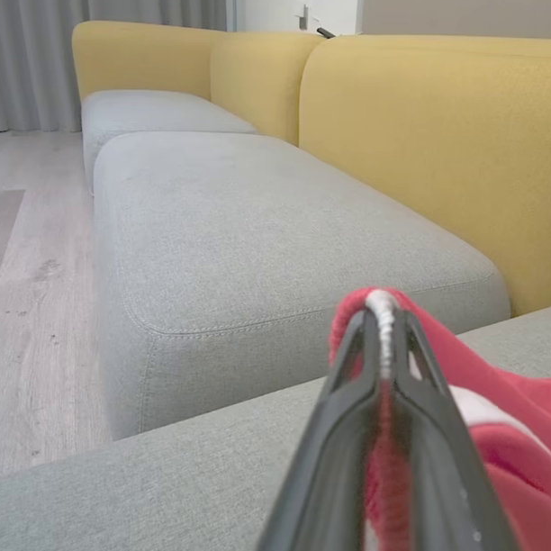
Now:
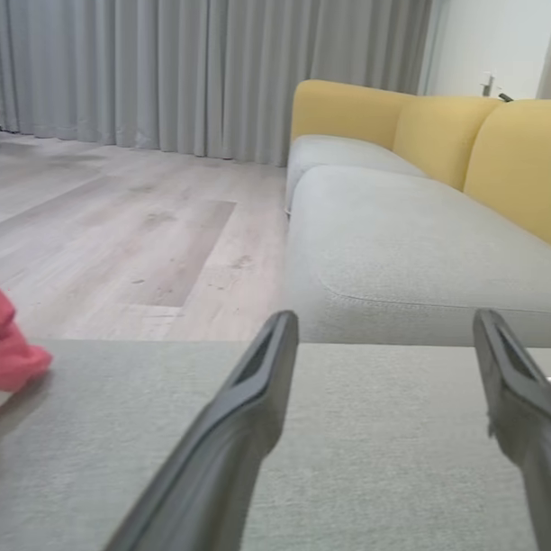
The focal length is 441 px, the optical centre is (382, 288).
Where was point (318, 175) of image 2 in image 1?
[118, 150]
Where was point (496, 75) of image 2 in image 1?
[310, 4]
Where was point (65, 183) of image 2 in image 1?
out of view
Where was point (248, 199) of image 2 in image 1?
[40, 182]
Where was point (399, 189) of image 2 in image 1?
[223, 157]
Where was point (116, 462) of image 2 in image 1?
out of view
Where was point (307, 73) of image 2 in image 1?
[84, 11]
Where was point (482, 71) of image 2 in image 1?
out of view
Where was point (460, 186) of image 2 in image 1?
[294, 140]
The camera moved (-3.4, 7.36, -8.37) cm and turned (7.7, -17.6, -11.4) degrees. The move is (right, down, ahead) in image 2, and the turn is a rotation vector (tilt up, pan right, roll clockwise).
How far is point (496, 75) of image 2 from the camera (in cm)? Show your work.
Same point in image 1: (310, 4)
Lens distortion: small
With the camera's turn undone = (310, 4) rotated by (-7.7, 17.6, 11.4) degrees = (495, 83)
Disparity in y = 83 - 75 = 8 px, too small to triangulate
Estimated depth: about 213.5 cm
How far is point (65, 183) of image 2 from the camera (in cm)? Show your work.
Same point in image 1: out of view, so can't triangulate
Estimated depth: about 209.3 cm
